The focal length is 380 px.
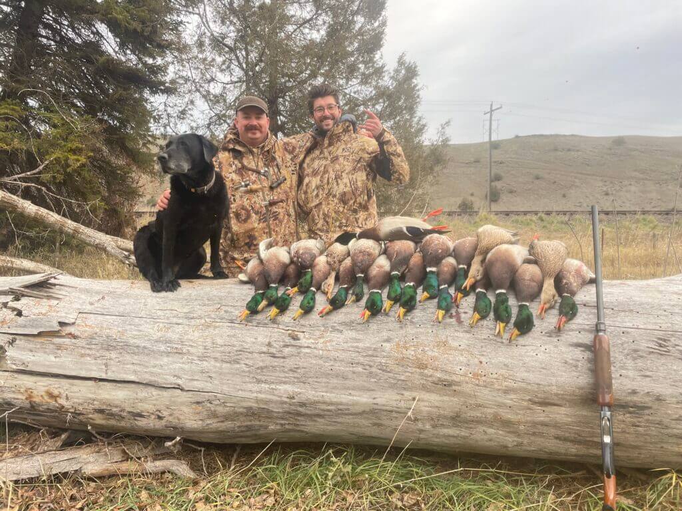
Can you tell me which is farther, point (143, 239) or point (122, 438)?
point (143, 239)

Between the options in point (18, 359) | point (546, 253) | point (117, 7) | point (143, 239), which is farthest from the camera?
point (117, 7)

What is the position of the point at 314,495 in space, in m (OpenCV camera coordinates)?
(-0.16, 1.41, 2.24)

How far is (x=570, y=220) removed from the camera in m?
13.0

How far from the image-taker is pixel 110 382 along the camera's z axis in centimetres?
256

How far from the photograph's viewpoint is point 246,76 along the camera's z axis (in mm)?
11367

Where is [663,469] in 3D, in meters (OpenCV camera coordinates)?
(1.81, 1.20, 2.14)

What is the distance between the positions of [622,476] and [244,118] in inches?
168

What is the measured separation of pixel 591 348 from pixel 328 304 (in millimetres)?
1511

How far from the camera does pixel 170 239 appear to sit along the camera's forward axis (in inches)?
119

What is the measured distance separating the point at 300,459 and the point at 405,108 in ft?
42.2

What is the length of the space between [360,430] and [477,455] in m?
0.80

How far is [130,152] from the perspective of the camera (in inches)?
350

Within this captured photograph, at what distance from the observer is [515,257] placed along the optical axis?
2238mm

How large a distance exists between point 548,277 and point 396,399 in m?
1.13

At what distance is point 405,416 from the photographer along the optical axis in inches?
88.7

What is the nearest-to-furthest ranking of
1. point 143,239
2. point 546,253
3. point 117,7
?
point 546,253, point 143,239, point 117,7

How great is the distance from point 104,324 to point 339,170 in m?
2.69

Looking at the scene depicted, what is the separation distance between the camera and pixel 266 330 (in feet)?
8.20

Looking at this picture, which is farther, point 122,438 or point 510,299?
point 122,438

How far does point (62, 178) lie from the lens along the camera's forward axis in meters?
7.26

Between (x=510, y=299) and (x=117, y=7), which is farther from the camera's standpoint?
(x=117, y=7)

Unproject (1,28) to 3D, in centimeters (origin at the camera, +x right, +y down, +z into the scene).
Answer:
(-671, -449, 756)
